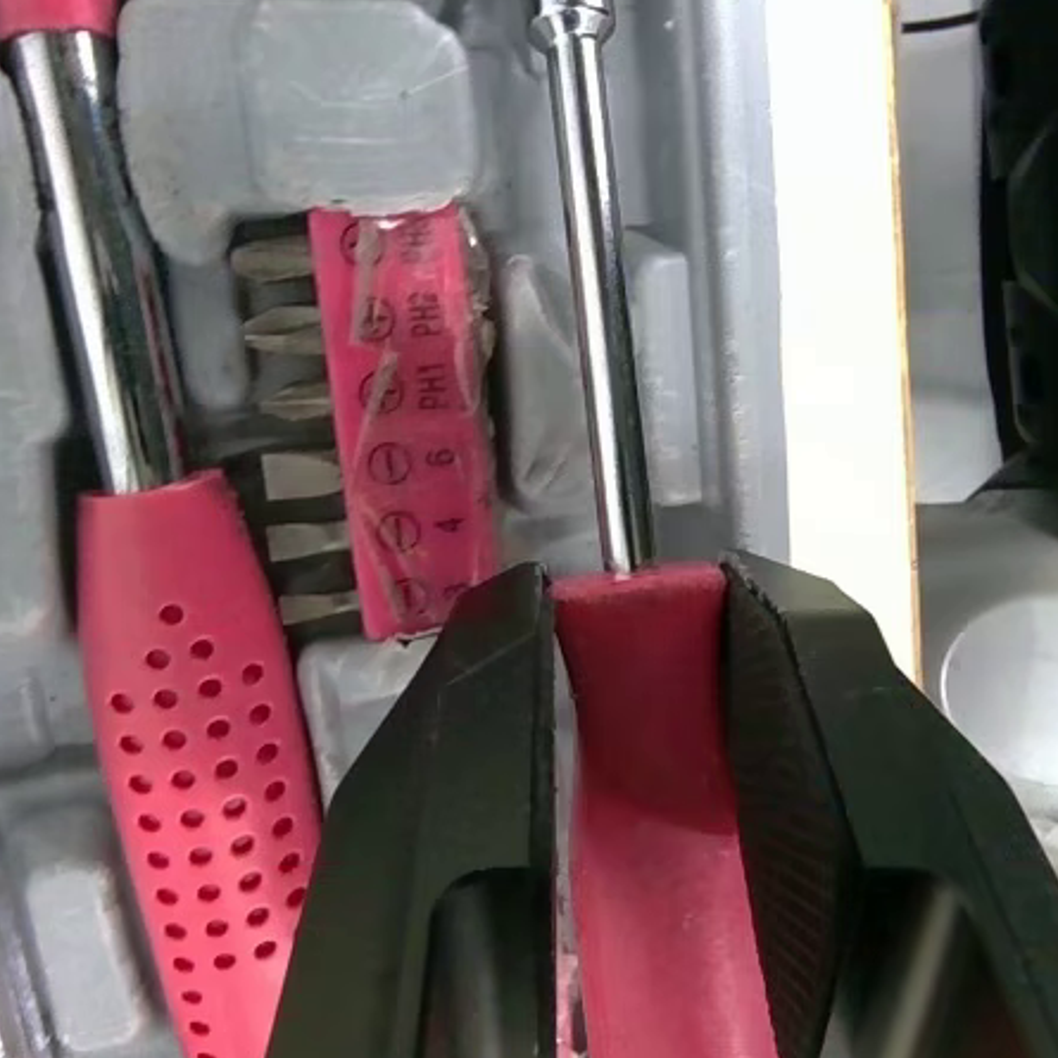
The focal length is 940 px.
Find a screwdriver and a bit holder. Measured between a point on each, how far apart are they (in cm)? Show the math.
Screwdriver: pixel (588, 305), depth ≈ 10.0 cm
Bit holder: pixel (393, 412), depth ≈ 10.3 cm
Offset in the image plane ≈ 2.4 cm
Depth offset = 10.3 - 10.0 = 0.3 cm
Straight-line distance = sqrt(offset in the image plane^2 + depth offset^2) = sqrt(2.4^2 + 0.3^2) = 2.4 cm
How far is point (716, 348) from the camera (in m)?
0.114
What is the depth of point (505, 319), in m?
0.107
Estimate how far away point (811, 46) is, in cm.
12.0
